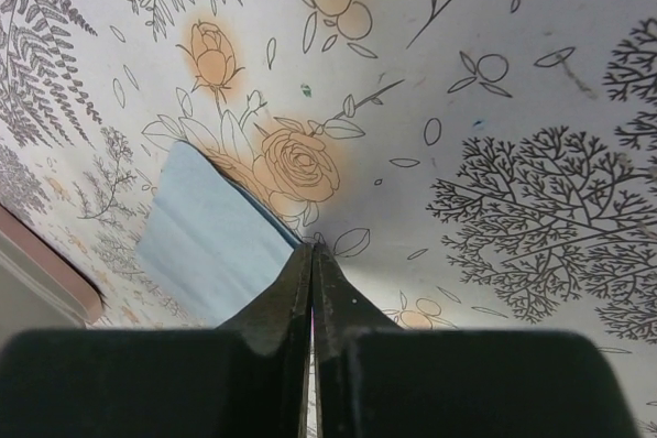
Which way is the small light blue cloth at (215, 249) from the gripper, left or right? left
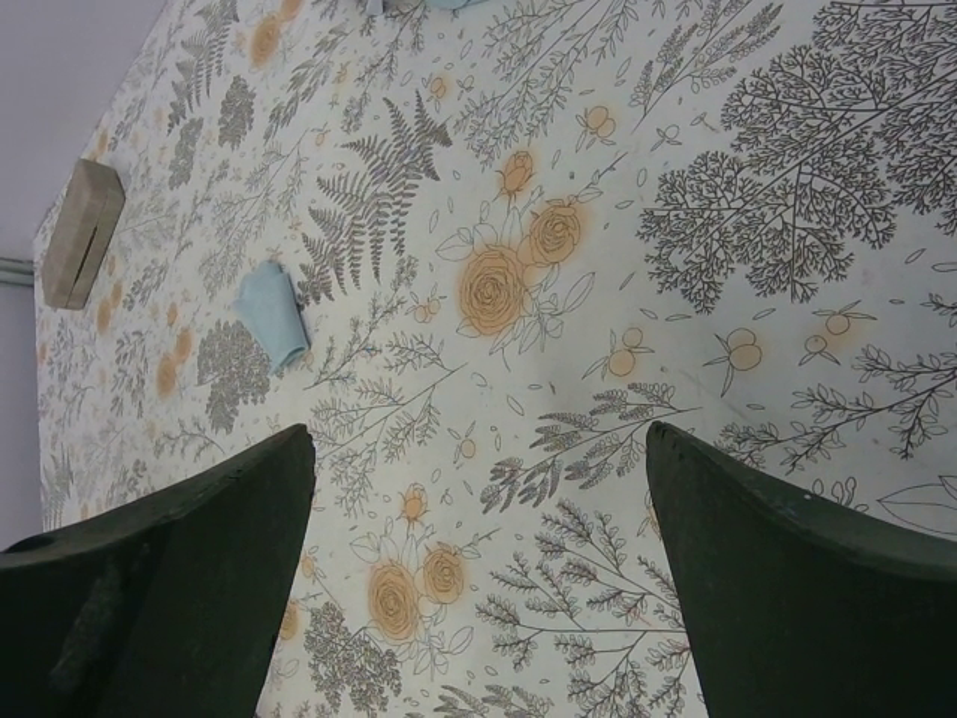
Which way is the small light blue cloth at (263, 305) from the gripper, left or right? left
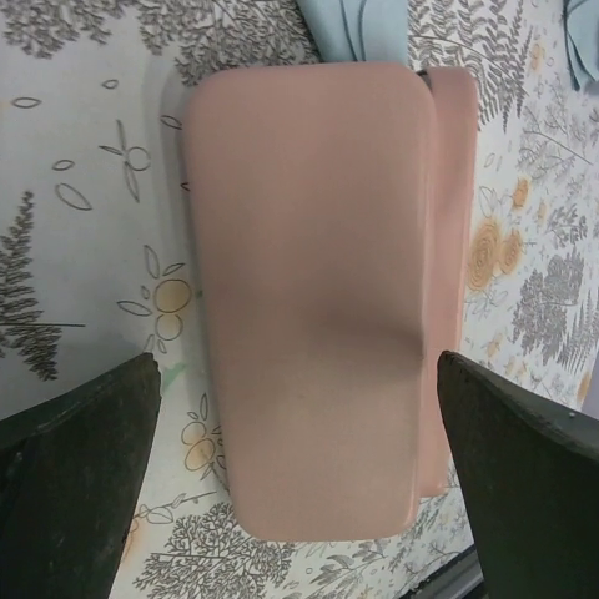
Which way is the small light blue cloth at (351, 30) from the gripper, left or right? right
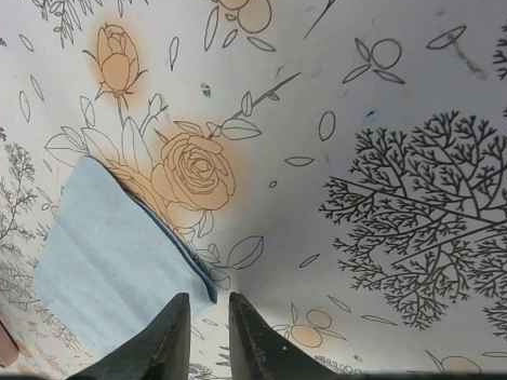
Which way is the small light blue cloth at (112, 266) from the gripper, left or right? left
